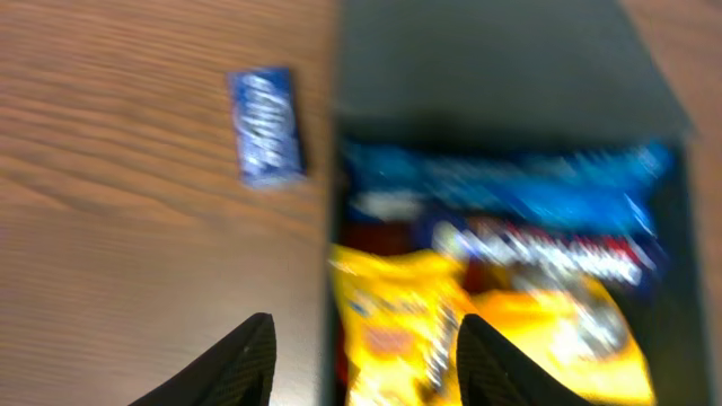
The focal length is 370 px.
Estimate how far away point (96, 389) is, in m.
0.224
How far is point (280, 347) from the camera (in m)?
0.237
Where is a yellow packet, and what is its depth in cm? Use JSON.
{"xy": [402, 299], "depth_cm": 18.3}
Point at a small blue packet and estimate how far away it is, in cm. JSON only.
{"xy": [264, 117], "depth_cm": 23.6}
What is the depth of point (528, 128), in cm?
19.1
